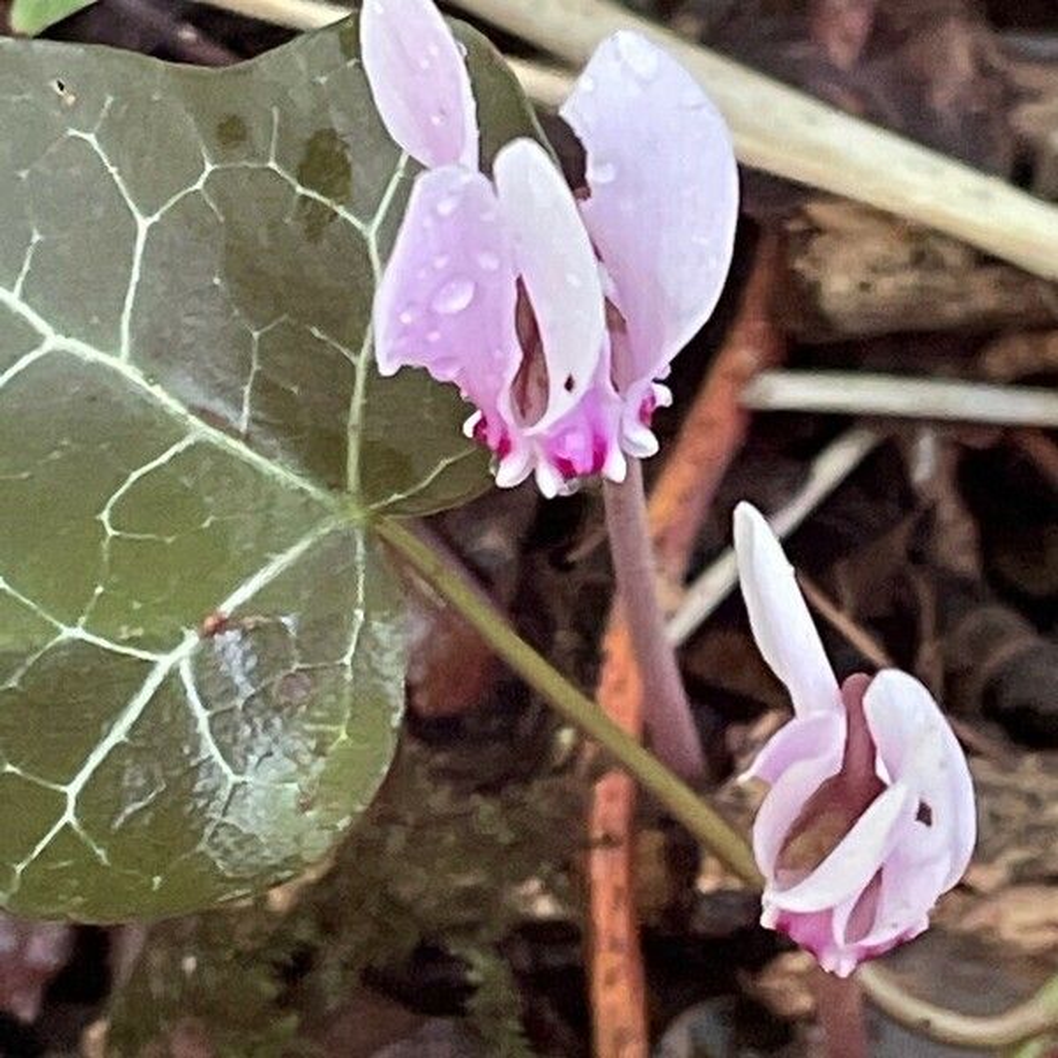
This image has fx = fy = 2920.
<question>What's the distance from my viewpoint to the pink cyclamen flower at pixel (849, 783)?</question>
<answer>15.0 cm</answer>
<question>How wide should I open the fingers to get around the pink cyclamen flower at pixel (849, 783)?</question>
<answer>1.1 cm</answer>
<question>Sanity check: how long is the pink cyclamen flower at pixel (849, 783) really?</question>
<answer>2.3 cm</answer>
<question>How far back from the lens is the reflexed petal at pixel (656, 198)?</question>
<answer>14.5 cm</answer>
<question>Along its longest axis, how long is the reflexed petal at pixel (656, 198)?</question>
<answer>1.9 cm</answer>
